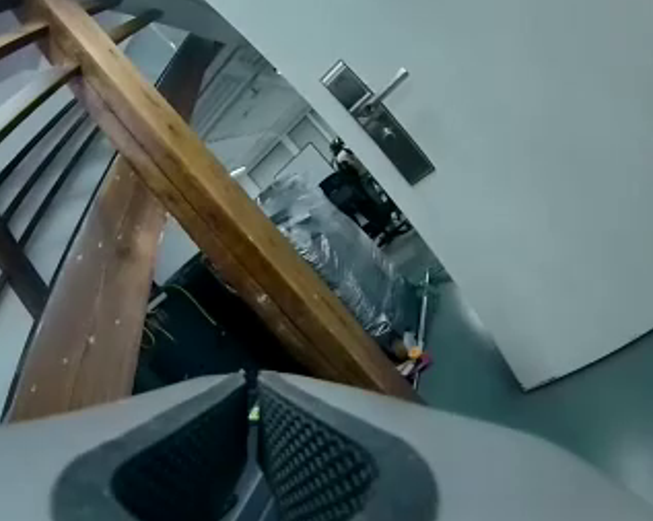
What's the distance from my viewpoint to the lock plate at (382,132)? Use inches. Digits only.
27.6

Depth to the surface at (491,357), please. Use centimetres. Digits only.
125.8

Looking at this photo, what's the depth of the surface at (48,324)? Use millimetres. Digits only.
417

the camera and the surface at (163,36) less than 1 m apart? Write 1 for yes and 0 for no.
0

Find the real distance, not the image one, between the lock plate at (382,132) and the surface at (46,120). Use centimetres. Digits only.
281.4

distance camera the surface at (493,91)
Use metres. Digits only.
0.615

